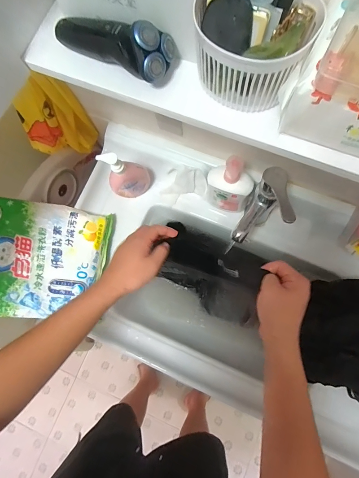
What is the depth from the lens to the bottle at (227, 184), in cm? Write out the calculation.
Edges: (232, 155), (232, 212)
True span across the view ≈ 12.0 cm
Span in pixels = 212 - 155 = 57 px
Focal length ≈ 280 px
Distance = focal length · true span / span in pixels = 280 · 12.0 / 57 = 58.9 cm
